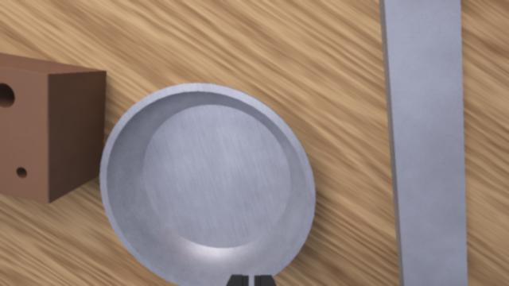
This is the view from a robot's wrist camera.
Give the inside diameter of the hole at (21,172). 0.6 cm.
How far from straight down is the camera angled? 16 deg.
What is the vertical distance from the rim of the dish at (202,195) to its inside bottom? 2.4 cm.
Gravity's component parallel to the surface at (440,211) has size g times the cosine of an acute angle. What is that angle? 90 deg.
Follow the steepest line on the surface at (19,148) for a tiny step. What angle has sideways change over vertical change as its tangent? 90 deg.
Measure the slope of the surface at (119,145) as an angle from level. 81 deg.
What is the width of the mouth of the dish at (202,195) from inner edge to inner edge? 11.0 cm.
